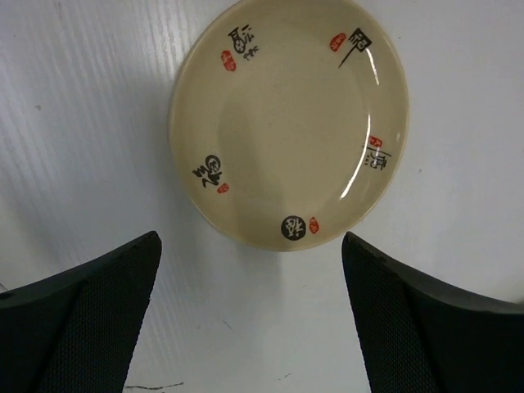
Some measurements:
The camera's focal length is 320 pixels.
Compute the distance between the fingertips and the cream plate @ (x=288, y=116).
Answer: The distance separating the cream plate @ (x=288, y=116) from the fingertips is 84 millimeters.
